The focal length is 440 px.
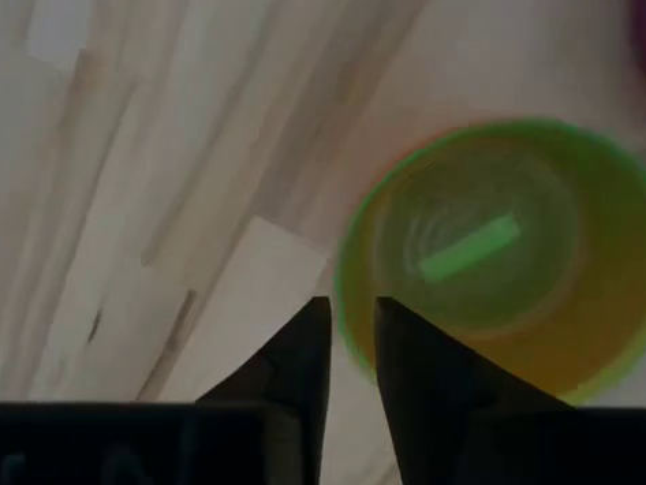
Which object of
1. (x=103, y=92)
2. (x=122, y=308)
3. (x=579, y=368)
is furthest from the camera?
(x=122, y=308)

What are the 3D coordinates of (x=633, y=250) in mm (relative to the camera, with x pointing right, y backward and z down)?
(117, -166, 3)

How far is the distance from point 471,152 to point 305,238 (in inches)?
3.24

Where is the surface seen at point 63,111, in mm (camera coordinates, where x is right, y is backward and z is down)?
(-115, -193, -58)

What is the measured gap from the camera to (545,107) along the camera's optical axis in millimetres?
181

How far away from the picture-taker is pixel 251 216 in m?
0.21

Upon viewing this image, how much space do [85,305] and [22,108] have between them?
100 millimetres

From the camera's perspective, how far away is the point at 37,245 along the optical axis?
218 millimetres

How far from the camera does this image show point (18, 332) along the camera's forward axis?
9.39 inches

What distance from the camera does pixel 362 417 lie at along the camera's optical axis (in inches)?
9.68

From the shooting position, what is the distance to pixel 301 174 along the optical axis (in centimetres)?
19.8

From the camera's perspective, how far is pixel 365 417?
0.806 feet

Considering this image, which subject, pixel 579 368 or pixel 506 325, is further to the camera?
pixel 506 325

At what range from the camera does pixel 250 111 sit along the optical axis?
0.620 ft

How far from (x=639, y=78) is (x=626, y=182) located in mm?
49

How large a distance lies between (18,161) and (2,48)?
4.9 cm

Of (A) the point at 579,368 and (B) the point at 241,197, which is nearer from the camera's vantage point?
(A) the point at 579,368

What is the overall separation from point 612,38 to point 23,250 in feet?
0.92

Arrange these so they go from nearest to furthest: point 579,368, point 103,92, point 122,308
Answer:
point 579,368 → point 103,92 → point 122,308

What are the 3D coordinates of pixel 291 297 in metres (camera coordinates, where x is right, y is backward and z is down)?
(-0.016, -0.221, 0.027)

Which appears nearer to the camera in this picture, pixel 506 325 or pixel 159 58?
pixel 159 58

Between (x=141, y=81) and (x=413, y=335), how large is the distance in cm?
16.5

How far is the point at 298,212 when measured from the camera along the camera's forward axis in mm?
204
